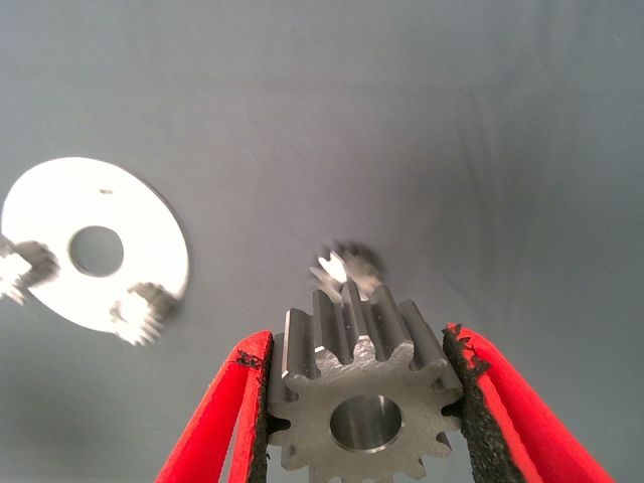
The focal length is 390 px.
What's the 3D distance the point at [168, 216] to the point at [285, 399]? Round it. roughly 10 inches
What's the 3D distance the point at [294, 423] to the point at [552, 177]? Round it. roughly 12 inches
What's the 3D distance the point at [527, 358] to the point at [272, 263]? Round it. roughly 9 inches
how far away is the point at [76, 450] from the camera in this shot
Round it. roughly 14 inches
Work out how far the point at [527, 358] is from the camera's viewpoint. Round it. roughly 13 inches
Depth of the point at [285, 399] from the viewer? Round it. roughly 3 inches
